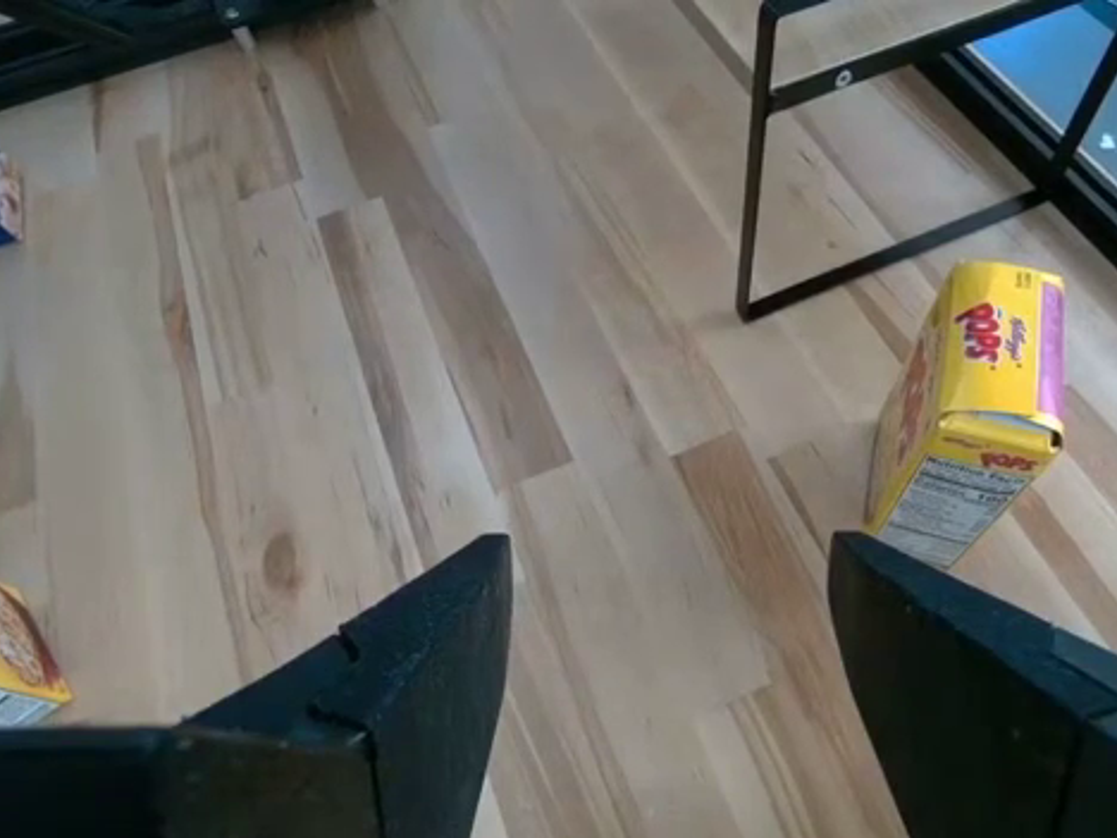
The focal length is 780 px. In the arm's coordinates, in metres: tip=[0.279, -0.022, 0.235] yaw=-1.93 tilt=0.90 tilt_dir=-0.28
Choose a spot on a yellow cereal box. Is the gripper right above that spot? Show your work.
Yellow cereal box: pixel (970, 426)
Where the gripper would land: (693, 781)
Error right in the picture ≈ 0.097 m
Error up in the picture ≈ 0.093 m
Picture right, in the arm's axes = (cos(yaw), sin(yaw)) = (cos(-1.93), sin(-1.93)) = (-0.352, -0.936)
Picture up, in the arm's axes = (-sin(yaw), cos(yaw)) = (0.936, -0.352)
Move = error right × picture right + error up × picture up = 0.097 × (-0.352, -0.936) + 0.093 × (0.936, -0.352) = (0.053, -0.124) m
Goal = tip + move = (0.279, -0.022) + (0.053, -0.124) = (0.332, -0.146) m
Length of the move = √(0.053² + (-0.124)²) = 0.135 m
Lined up (within 0.02 m)? 0.135 ≥ 0.02, so no
